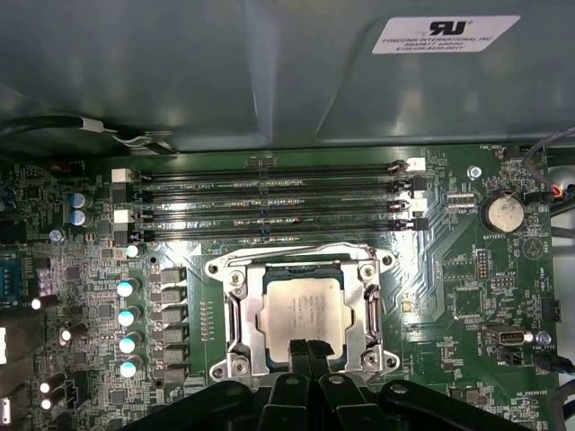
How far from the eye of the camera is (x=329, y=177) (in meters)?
0.193

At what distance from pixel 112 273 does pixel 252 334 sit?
8.1 cm

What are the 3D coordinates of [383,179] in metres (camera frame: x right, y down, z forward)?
(0.053, -0.022, 0.193)

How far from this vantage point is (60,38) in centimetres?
8.7

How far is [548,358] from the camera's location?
194 mm

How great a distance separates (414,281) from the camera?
0.196 metres

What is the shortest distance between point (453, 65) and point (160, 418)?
0.127 m

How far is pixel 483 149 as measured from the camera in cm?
19.9

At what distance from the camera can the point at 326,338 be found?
18.4cm

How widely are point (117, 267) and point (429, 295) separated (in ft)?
0.557

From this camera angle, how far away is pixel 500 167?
0.199 metres

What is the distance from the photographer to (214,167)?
0.191m

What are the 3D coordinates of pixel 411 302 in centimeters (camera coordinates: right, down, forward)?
(7.0, 4.5, 19.5)

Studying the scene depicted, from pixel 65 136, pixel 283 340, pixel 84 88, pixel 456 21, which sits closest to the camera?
pixel 456 21

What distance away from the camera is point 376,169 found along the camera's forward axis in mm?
193

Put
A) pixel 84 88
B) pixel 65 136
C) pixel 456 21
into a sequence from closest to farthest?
1. pixel 456 21
2. pixel 84 88
3. pixel 65 136

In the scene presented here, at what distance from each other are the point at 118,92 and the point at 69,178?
0.304ft

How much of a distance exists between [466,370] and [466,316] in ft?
0.098

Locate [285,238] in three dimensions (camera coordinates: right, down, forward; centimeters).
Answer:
(0.0, 1.0, 19.2)

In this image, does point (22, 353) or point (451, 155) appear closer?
point (22, 353)

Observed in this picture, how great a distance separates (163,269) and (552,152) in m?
0.238

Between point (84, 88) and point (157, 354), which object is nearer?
point (84, 88)

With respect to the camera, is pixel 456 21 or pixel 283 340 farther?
pixel 283 340
